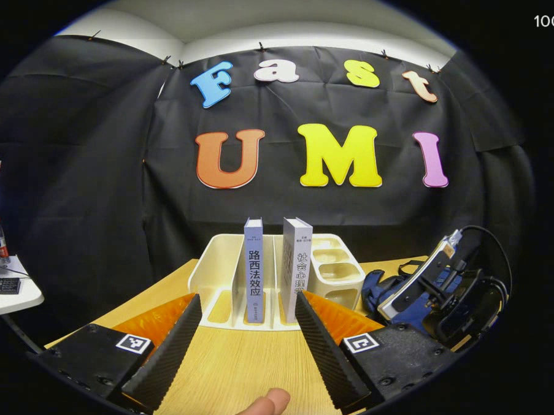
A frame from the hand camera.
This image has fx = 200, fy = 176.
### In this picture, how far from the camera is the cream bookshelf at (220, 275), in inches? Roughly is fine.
20 in.

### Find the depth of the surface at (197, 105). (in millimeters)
806 mm.

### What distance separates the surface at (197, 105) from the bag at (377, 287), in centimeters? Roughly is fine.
112 cm.

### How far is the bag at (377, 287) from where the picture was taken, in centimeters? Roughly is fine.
43 cm.

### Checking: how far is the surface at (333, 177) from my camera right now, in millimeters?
769 mm.

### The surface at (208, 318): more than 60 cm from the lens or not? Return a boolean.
False

